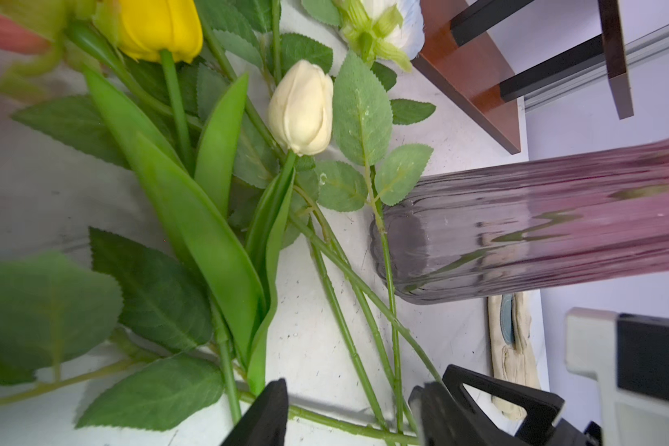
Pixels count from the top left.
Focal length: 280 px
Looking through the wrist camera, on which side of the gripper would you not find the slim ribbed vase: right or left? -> left
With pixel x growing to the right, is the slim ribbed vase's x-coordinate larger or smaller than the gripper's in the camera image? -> larger
